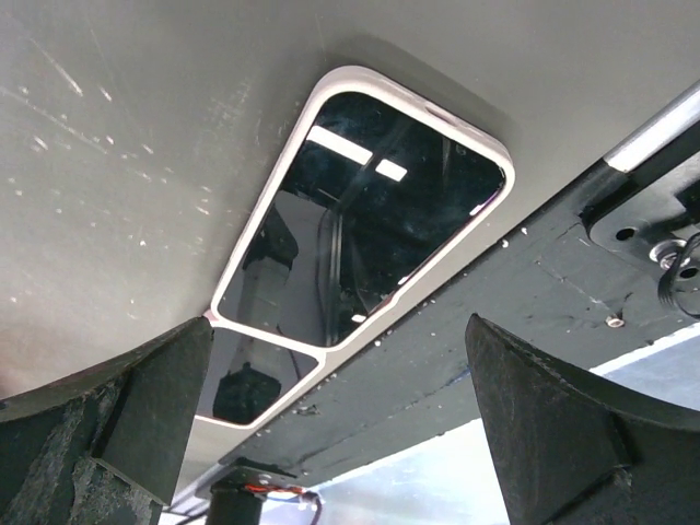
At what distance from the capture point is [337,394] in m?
0.310

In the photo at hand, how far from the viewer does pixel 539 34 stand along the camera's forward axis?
0.119m

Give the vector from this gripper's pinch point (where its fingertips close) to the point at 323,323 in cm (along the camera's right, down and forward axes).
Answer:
(-1.0, 0.9, 7.3)

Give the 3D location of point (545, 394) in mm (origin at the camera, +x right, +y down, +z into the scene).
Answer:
(42, 28, 92)

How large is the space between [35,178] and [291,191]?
0.361 ft

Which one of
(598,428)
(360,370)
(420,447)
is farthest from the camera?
(420,447)

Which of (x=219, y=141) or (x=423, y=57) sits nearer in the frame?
(x=423, y=57)

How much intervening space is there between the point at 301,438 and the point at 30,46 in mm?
343

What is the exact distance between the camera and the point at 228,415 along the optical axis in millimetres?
333

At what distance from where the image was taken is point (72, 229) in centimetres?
19.6

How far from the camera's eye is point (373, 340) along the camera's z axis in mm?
253

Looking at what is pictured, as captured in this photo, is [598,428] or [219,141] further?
[219,141]

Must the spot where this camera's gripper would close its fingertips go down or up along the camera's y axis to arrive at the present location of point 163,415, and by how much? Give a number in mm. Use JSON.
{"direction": "down", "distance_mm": 18}

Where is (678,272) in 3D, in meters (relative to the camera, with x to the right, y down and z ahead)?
(0.133, 0.003, 0.172)

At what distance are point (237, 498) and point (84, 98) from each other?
480 mm

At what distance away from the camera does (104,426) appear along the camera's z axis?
82 mm

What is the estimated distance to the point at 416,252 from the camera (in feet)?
0.579

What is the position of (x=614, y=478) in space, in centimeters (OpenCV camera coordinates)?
(4.3, 3.4, 6.9)

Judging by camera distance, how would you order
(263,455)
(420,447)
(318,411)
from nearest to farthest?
(318,411), (420,447), (263,455)

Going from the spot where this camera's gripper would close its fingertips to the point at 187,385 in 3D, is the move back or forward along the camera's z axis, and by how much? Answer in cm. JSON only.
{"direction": "back", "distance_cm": 2.3}

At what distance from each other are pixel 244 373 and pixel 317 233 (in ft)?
0.472

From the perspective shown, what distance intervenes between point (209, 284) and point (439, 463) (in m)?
0.299

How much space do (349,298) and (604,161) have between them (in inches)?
4.61

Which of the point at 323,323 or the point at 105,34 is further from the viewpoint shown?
the point at 323,323

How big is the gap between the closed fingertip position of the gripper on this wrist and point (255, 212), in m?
0.055

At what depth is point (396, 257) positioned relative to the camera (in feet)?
0.591

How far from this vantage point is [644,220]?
0.160 m
